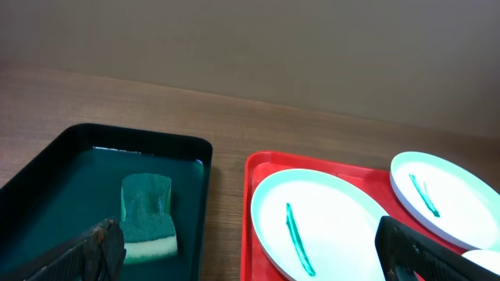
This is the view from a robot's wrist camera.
If I push the green sponge from its left side, will it move away from the centre or toward the centre of the photo?
Toward the centre.

If this photo were printed as a transparency, would the green sponge appear on the right or left when viewed face-up?
Left.

If a curtain were drawn across the photo starting from the left edge, would the dark tray seen at 59,196 be hidden before the centre is?
Yes.

